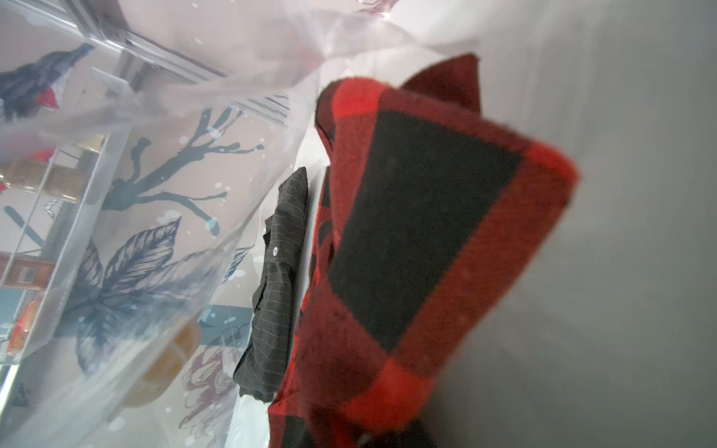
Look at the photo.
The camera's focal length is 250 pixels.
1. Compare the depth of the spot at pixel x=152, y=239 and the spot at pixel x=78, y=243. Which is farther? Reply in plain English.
Of the spot at pixel x=152, y=239 and the spot at pixel x=78, y=243, the camera is farther from the spot at pixel x=152, y=239.
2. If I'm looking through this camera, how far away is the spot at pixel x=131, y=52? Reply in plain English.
In camera coordinates, the spot at pixel x=131, y=52 has a depth of 49.3 cm.
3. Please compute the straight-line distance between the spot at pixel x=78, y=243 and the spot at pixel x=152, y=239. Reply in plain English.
As the crow flies, the spot at pixel x=78, y=243 to the spot at pixel x=152, y=239 is 10.3 cm.
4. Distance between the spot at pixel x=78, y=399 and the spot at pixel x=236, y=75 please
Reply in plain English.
The spot at pixel x=78, y=399 and the spot at pixel x=236, y=75 sit about 67.1 cm from each other.
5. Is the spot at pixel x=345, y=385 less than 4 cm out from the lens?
no
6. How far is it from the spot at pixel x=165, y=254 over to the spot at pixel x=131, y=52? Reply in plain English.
As the crow flies, the spot at pixel x=165, y=254 to the spot at pixel x=131, y=52 is 37.9 cm.
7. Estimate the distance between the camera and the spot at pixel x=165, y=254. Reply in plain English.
The depth of the spot at pixel x=165, y=254 is 53.4 cm.
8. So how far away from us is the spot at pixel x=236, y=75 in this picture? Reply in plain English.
The distance from the camera to the spot at pixel x=236, y=75 is 55.9 cm.
